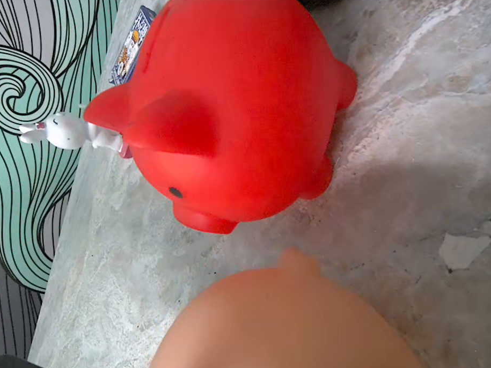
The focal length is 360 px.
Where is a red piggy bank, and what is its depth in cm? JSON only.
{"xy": [229, 101], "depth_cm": 15.0}
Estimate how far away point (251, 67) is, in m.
0.150
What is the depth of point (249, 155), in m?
0.158
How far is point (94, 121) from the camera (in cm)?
17.5
